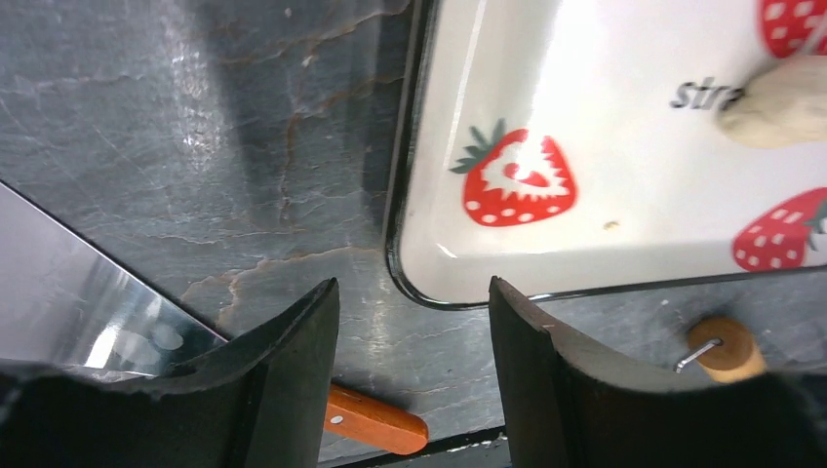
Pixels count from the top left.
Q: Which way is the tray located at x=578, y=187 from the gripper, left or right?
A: right
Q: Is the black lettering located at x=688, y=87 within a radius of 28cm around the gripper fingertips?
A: yes
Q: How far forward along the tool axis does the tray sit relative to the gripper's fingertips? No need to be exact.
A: The tray: 6cm.
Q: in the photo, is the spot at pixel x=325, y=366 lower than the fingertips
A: Yes.
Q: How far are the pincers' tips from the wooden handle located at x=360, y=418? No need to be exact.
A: My estimate: 12cm.
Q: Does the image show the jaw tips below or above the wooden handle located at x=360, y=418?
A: In the image, the jaw tips are above the wooden handle located at x=360, y=418.
